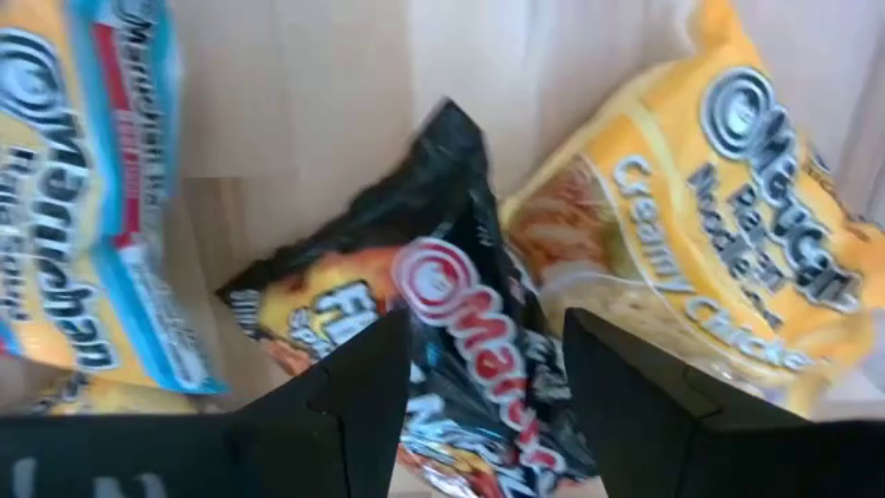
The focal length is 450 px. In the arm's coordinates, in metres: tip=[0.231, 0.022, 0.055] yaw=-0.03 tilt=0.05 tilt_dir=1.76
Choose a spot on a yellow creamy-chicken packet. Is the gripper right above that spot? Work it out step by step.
Yellow creamy-chicken packet: pixel (692, 242)
Going straight down, the gripper lands at: (496, 309)
Gap right in the image ≈ 0.055 m
Gap up in the image ≈ 0.016 m
Image right, in the arm's axes = (cos(yaw), sin(yaw)) = (cos(-0.03), sin(-0.03)) = (1.000, -0.030)
Image up, in the arm's axes = (-sin(yaw), cos(yaw)) = (0.030, 1.000)
Move = gap right × image right + gap up × image up = 0.055 × (1.000, -0.030) + 0.016 × (0.030, 1.000) = (0.055, 0.014) m
Goal = tip + move = (0.231, 0.022) + (0.055, 0.014) = (0.286, 0.036) m
Distance to move = √(0.055² + 0.014²) = 0.057 m
Lined up (within 0.02 m)? 0.057 ≥ 0.02, so no
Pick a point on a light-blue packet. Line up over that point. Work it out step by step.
Light-blue packet: pixel (83, 237)
Going straight down, the gripper lands at: (496, 309)
Gap right in the image ≈ -0.110 m
Gap up in the image ≈ 0.019 m
Image right, in the arm's axes = (cos(yaw), sin(yaw)) = (cos(-0.03), sin(-0.03)) = (1.000, -0.030)
Image up, in the arm's axes = (-sin(yaw), cos(yaw)) = (0.030, 1.000)
Move = gap right × image right + gap up × image up = -0.110 × (1.000, -0.030) + 0.019 × (0.030, 1.000) = (-0.109, 0.022) m
Goal = tip + move = (0.231, 0.022) + (-0.109, 0.022) = (0.122, 0.044) m
Distance to move = √((-0.109)² + 0.022²) = 0.111 m
Already lined up (within 0.02 m)? 0.111 ≥ 0.02, so no
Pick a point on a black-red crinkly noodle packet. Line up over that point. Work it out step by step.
Black-red crinkly noodle packet: pixel (443, 311)
Going straight down, the gripper lands at: (496, 309)
Gap right in the image ≈ -0.014 m
Gap up in the image ≈ 0.000 m
Image right, in the arm's axes = (cos(yaw), sin(yaw)) = (cos(-0.03), sin(-0.03)) = (1.000, -0.030)
Image up, in the arm's axes = (-sin(yaw), cos(yaw)) = (0.030, 1.000)
Move = gap right × image right + gap up × image up = -0.014 × (1.000, -0.030) + 0.000 × (0.030, 1.000) = (-0.014, 0.000) m
Goal = tip + move = (0.231, 0.022) + (-0.014, 0.000) = (0.217, 0.022) m
Distance to move = √((-0.014)² + 0.000²) = 0.014 m
Already lined up (within 0.02 m)? 0.014 < 0.02, so yes
